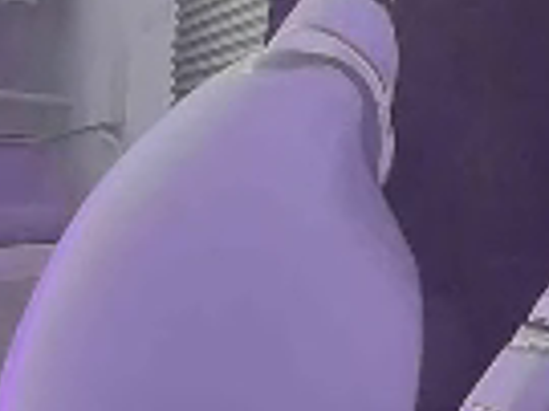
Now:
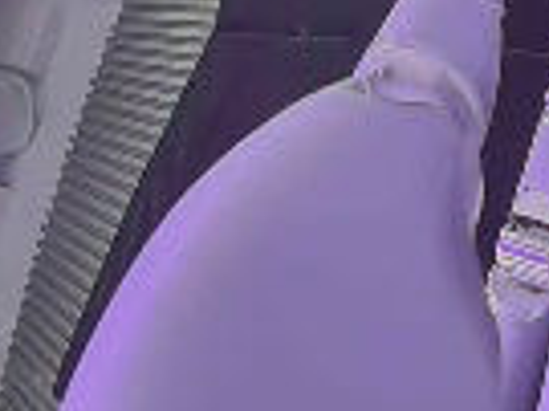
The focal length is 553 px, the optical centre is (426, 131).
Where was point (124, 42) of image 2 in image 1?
[189, 53]
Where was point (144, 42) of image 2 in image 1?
[208, 44]
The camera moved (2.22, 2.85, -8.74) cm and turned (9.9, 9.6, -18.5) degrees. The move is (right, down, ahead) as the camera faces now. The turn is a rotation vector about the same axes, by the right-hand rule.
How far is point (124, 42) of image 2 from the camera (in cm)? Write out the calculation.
Match in image 1: (189, 53)
Lens distortion: too large to triangulate
Estimated depth ~ 155.7 cm
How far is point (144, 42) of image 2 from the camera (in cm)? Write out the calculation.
Match in image 1: (208, 44)
Lens distortion: too large to triangulate
Estimated depth ~ 149.7 cm
